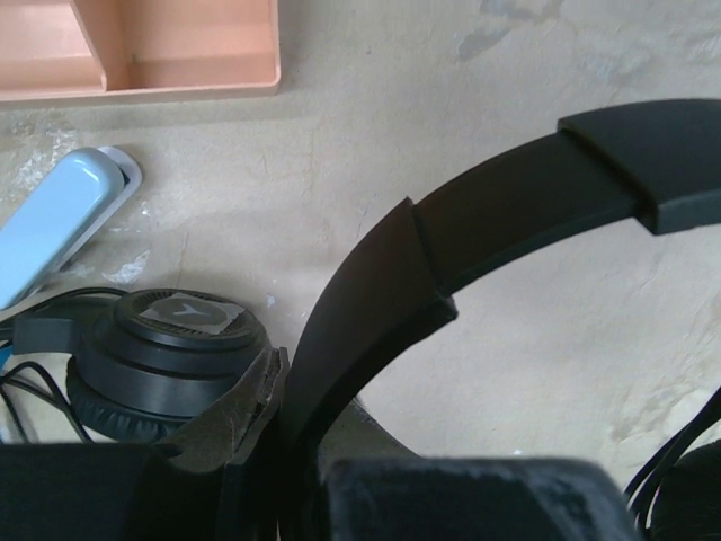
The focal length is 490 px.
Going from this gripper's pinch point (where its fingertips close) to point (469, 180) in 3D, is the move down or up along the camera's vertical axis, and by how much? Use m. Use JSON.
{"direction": "up", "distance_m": 0.040}

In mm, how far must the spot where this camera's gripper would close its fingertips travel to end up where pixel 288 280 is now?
156

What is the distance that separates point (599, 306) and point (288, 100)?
0.247 metres

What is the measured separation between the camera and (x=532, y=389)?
0.349 meters

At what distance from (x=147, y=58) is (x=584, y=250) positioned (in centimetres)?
29.2

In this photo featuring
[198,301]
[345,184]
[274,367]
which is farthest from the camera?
[345,184]

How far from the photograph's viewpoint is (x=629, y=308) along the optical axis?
1.138ft

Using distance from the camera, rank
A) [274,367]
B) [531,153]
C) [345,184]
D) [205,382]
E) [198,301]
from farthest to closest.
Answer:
[345,184] → [198,301] → [205,382] → [274,367] → [531,153]

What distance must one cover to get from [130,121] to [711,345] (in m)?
0.419

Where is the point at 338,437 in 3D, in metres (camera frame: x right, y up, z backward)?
(-0.004, -0.027, -0.078)

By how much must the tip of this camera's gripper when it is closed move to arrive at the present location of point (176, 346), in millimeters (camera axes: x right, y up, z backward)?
(-63, -7, -62)

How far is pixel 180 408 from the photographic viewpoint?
203 mm

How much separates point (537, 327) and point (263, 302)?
18.6 cm

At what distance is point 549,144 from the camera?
0.241ft

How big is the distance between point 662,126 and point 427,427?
302 mm

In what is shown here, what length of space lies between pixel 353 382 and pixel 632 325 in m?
0.341

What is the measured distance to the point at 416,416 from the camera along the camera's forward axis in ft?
1.108

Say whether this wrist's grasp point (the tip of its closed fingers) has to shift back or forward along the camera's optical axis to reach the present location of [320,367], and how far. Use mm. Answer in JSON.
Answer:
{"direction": "back", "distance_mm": 72}

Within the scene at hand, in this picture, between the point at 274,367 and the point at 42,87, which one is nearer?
the point at 274,367

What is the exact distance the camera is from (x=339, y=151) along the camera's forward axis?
0.287 meters

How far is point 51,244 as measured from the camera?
0.227 m

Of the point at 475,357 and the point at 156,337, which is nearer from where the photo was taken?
the point at 156,337

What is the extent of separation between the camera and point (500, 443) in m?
0.355

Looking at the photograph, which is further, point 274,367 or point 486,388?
point 486,388

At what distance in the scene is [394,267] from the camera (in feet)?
0.228

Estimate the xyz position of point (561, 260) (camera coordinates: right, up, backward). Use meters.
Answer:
(0.131, 0.006, -0.329)

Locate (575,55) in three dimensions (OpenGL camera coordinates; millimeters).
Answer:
(128, 128, -299)
